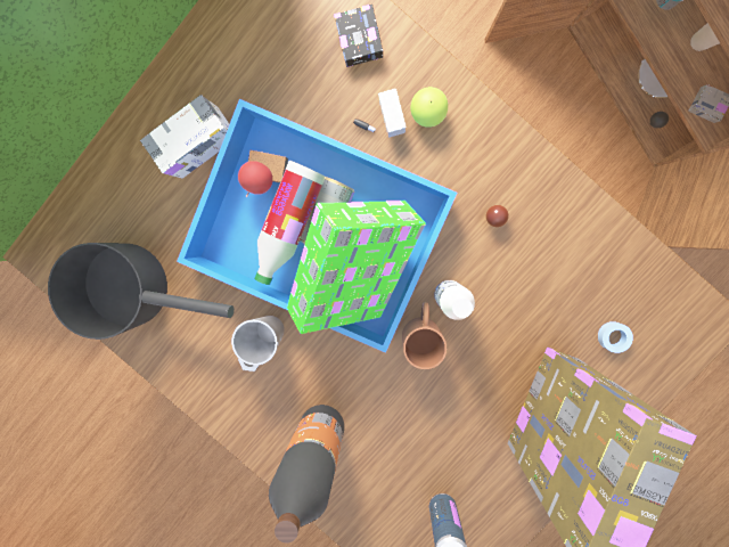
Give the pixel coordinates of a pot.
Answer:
[112, 290]

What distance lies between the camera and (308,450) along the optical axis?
0.69 metres

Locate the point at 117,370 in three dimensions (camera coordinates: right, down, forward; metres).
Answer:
(-0.989, 0.391, 1.783)

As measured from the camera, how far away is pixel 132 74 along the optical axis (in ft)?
2.67

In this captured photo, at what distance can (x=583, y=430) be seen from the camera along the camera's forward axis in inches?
24.66

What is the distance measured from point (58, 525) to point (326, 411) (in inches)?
69.55

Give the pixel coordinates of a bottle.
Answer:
(287,219)

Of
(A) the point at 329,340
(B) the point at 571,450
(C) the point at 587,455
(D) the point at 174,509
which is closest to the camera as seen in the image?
(C) the point at 587,455

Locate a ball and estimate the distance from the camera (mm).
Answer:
(497, 215), 781 mm

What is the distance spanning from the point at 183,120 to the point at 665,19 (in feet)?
4.61

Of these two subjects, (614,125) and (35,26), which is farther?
(614,125)

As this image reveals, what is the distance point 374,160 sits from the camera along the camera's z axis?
29.48 inches

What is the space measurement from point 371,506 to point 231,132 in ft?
2.47

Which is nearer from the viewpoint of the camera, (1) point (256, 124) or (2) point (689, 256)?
(1) point (256, 124)

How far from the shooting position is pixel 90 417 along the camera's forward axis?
5.929 ft

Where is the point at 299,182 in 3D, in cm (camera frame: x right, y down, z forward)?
(-10.6, -14.7, 72.1)

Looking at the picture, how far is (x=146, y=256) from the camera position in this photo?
828mm

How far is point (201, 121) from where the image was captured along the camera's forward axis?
75.7 centimetres

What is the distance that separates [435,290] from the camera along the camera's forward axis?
0.83 metres

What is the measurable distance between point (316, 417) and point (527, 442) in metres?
0.38
